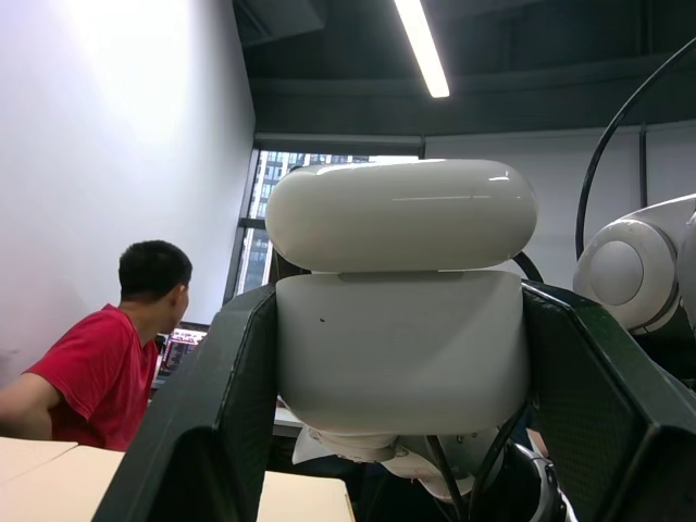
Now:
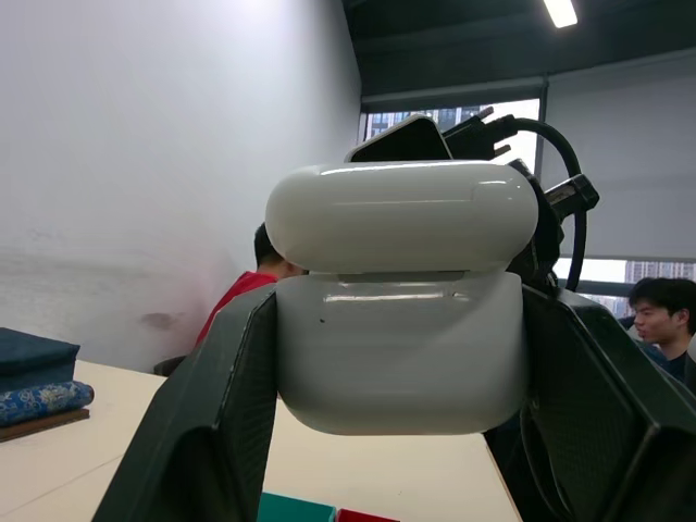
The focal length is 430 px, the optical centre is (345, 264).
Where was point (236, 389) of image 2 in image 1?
on the gripper
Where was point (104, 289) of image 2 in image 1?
out of view
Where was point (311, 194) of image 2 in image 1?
moved
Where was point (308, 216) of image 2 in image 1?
moved
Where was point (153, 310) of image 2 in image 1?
out of view
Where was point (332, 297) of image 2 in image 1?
moved
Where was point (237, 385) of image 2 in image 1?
on the gripper
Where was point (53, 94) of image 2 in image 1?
out of view
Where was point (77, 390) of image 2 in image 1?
out of view
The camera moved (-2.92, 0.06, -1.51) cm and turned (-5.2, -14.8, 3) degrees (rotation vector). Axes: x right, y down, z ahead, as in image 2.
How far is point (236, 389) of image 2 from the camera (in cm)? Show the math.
Match in image 1: it moves with the camera, so can't triangulate
Depth by eye ≈ 6.5 cm
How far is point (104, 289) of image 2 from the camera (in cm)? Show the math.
Match in image 1: out of view, so can't triangulate
Depth by eye ≈ 97.5 cm
